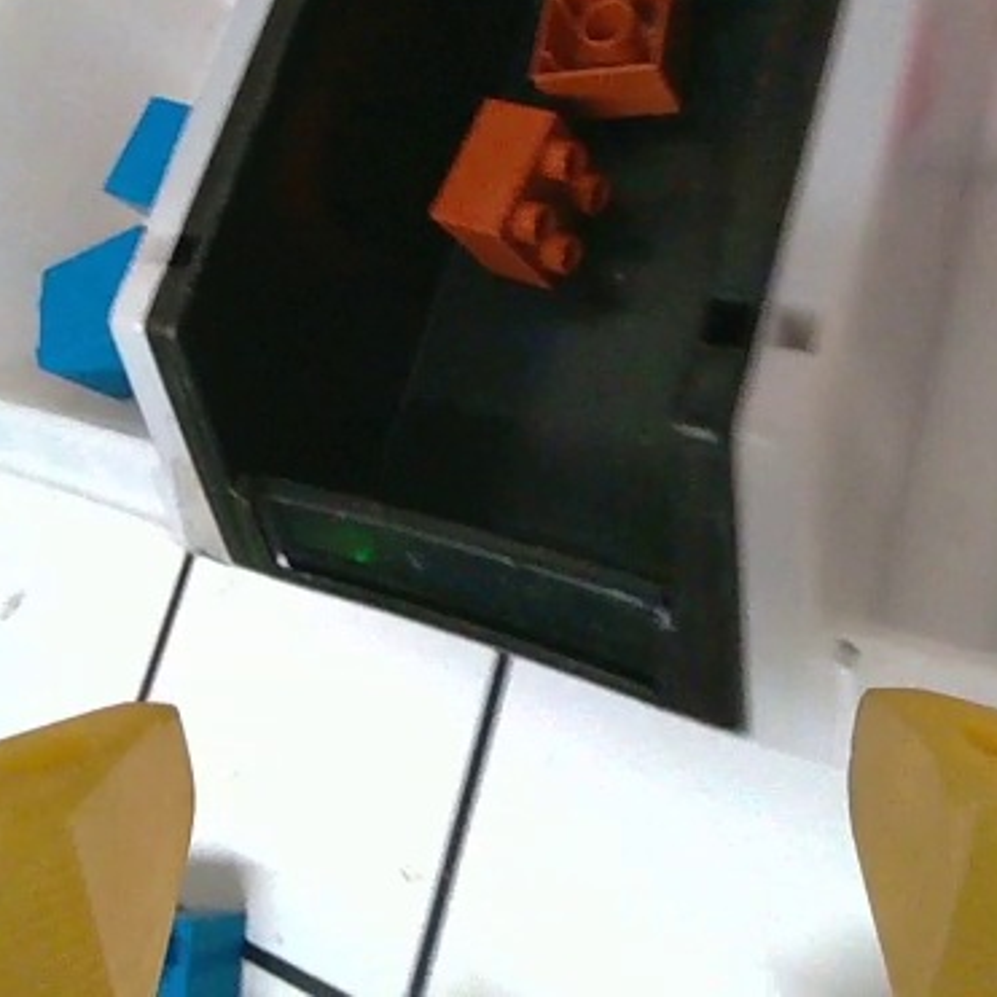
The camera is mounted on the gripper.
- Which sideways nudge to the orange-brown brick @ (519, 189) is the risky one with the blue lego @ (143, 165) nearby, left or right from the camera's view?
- left
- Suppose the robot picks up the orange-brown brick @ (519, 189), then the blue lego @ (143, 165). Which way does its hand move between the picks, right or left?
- left
